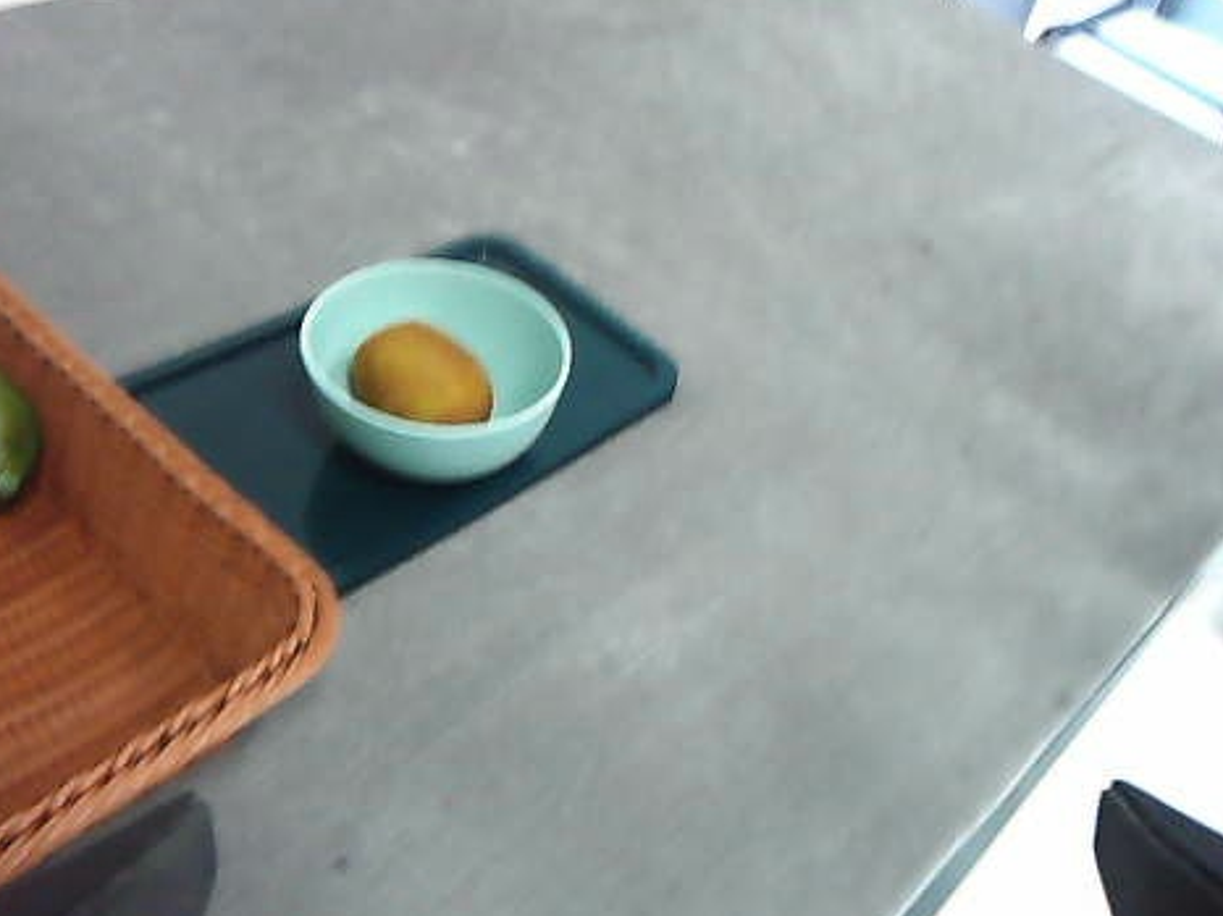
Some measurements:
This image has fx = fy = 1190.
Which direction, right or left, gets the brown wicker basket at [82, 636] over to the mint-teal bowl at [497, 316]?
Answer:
Right
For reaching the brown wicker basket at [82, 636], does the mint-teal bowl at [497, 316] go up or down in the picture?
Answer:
Down
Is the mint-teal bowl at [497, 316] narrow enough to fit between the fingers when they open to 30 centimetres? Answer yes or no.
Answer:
Yes
